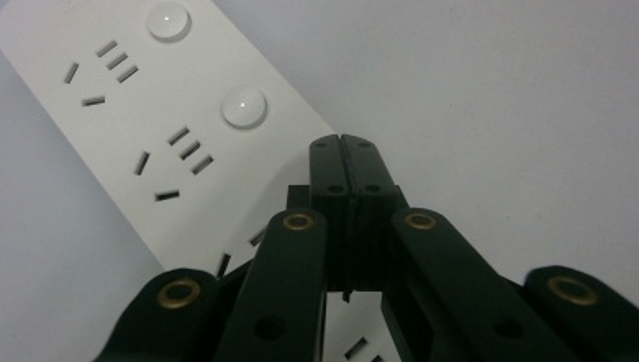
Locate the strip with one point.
column 143, row 110
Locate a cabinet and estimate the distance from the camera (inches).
not in this picture
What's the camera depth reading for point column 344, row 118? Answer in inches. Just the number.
5.7
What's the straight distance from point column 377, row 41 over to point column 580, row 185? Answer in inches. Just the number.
3.9
